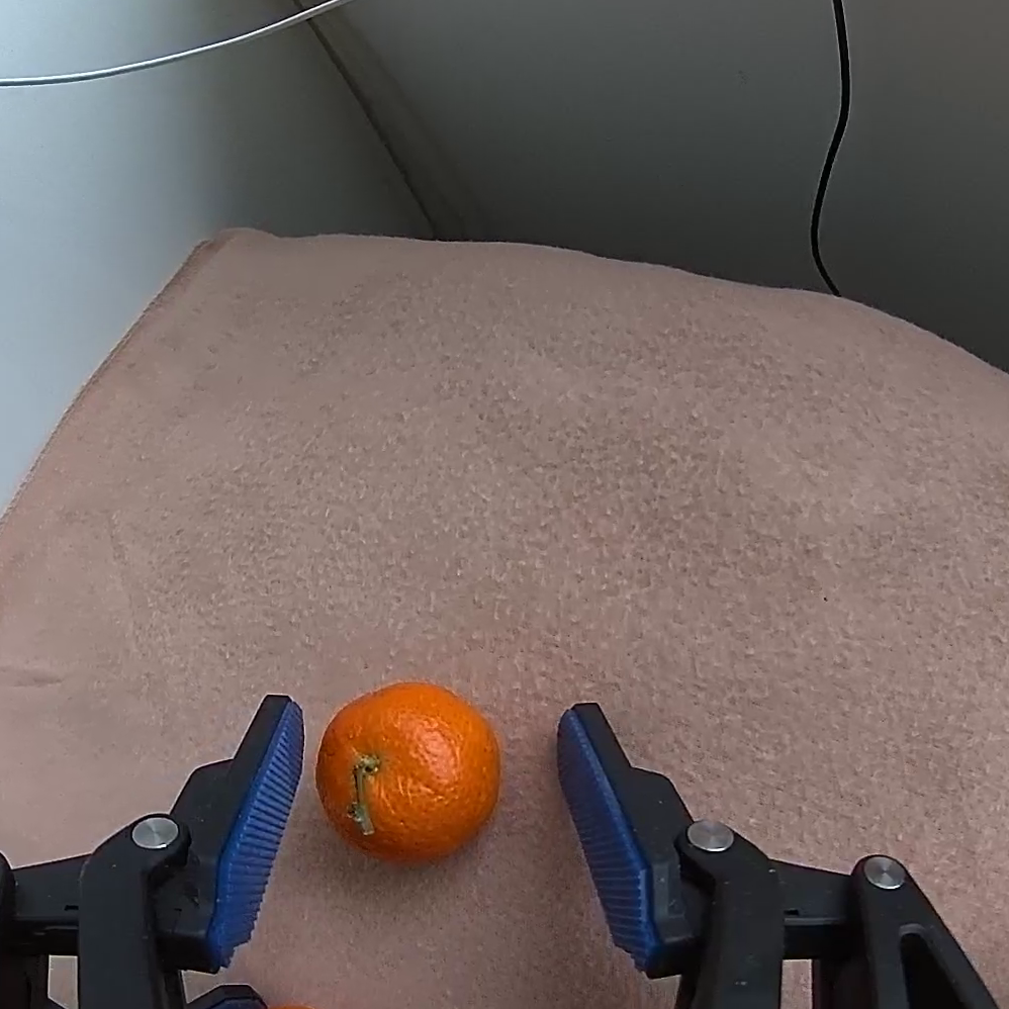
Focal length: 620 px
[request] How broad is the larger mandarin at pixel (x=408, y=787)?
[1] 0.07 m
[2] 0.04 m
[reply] [2] 0.04 m
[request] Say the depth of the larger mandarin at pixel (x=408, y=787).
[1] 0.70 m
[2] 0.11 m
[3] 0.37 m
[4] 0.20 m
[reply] [2] 0.11 m
